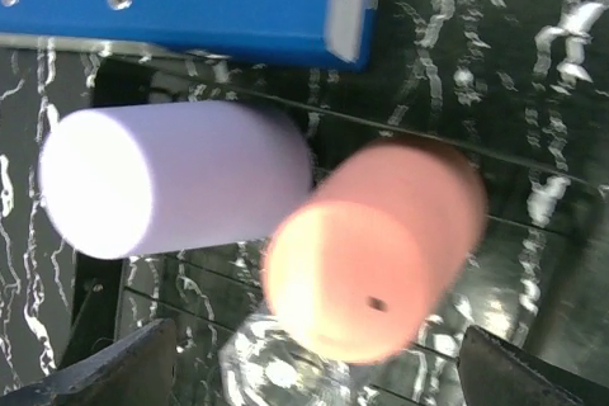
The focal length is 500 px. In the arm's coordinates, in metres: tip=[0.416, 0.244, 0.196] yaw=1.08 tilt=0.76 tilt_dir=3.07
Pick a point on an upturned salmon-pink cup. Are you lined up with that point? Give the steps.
Upturned salmon-pink cup: at (371, 265)
Where the gripper would land if it went straight down: (342, 310)
Gap right in the image ~ 0.010 m
Gap up in the image ~ 0.017 m
Image right, in the arm's axes = (cos(yaw), sin(yaw)) = (cos(1.08), sin(1.08)) = (0.471, 0.882)
Image up, in the arm's axes = (-sin(yaw), cos(yaw)) = (-0.882, 0.471)
Move = gap right * image right + gap up * image up = 0.010 * (0.471, 0.882) + 0.017 * (-0.882, 0.471) = (-0.010, 0.017) m
New position = tip + move = (0.416, 0.244) + (-0.010, 0.017) = (0.406, 0.261) m
Distance to move = sqrt((-0.010)**2 + 0.017**2) = 0.01972 m
Lined up (within 0.02 m)? 0.01972 < 0.02, so yes
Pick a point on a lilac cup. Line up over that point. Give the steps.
Lilac cup: at (163, 175)
Where the gripper would land if it went straight down: (342, 310)
Gap right in the image ~ -0.073 m
Gap up in the image ~ 0.047 m
Image right, in the arm's axes = (cos(yaw), sin(yaw)) = (cos(1.08), sin(1.08)) = (0.471, 0.882)
Image up, in the arm's axes = (-sin(yaw), cos(yaw)) = (-0.882, 0.471)
Move = gap right * image right + gap up * image up = -0.073 * (0.471, 0.882) + 0.047 * (-0.882, 0.471) = (-0.076, -0.042) m
New position = tip + move = (0.416, 0.244) + (-0.076, -0.042) = (0.340, 0.202) m
Distance to move = sqrt((-0.076)**2 + (-0.042)**2) = 0.087 m
Lined up before moving (within 0.02 m)? 0.087 >= 0.02, so no
